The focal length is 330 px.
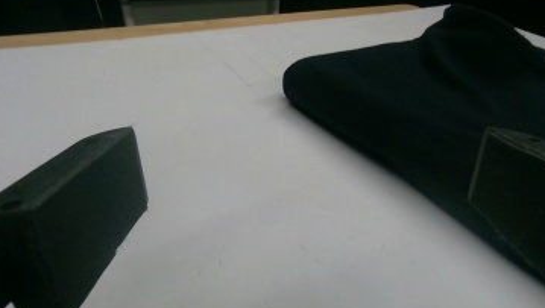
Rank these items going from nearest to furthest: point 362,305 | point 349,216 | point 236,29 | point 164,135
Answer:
point 362,305 < point 349,216 < point 164,135 < point 236,29

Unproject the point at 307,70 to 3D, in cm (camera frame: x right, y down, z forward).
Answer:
(2.8, -6.5, 25.7)

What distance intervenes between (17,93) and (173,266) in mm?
215

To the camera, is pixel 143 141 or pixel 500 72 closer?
pixel 143 141

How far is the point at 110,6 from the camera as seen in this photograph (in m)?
1.458

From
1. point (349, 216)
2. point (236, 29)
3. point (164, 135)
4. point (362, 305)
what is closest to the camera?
point (362, 305)

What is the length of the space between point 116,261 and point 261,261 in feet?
0.224

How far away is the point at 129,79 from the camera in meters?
0.298

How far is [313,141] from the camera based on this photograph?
0.781 feet

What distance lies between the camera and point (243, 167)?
0.701 ft

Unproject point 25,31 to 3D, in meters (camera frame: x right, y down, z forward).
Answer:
(-0.983, -0.490, 1.373)

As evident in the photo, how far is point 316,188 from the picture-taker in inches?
7.85

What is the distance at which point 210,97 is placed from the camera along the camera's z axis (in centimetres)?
28.2

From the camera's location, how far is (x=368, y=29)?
0.475 meters

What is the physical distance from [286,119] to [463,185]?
136 millimetres

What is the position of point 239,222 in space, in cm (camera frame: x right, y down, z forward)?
(-1.8, 3.7, 17.8)

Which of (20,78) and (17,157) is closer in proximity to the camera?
(17,157)

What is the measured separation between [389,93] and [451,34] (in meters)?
0.123

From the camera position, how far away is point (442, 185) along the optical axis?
0.192 m

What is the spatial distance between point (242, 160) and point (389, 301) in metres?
0.122

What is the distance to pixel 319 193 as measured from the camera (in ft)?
0.644

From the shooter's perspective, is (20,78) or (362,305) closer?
(362,305)

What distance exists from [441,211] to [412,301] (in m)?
0.068
